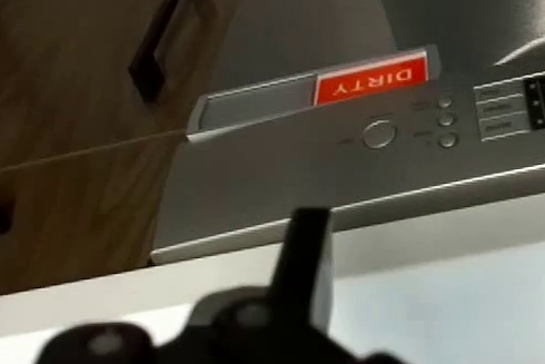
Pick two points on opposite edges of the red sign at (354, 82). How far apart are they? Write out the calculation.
True size ~ 7.8 cm
Edges: (315, 92), (426, 65)
Size in pixels = sqrt((426 - 315)**2 + (92 - 65)**2) = 114 px
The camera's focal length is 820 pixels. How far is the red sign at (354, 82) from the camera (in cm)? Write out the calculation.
Depth = focal length * true size / size in pixels = 820 * 7.8 / 114 = 56.1 cm
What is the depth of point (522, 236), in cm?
41.9
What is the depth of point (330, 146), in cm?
49.9
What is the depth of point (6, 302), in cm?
48.6
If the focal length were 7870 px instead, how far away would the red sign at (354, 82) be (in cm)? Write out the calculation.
Depth = focal length * true size / size in pixels = 7870 * 7.8 / 114 = 538.5 cm
